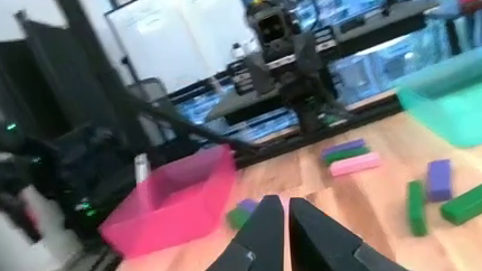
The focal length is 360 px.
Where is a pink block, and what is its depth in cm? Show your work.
Pixel: (353, 165)
Endpoints: (330, 170), (380, 158)
Span in the image = sqrt((380 - 330)^2 + (170 - 158)^2) = 51 px
Physical span: about 7.8 cm
Depth = focal length * physical span / span in the image = 360 * 7.8 / 51 = 55.1 cm
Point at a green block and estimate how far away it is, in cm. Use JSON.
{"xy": [415, 192], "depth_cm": 41.1}
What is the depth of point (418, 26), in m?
1.03
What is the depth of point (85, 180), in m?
0.89
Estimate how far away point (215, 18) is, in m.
3.25
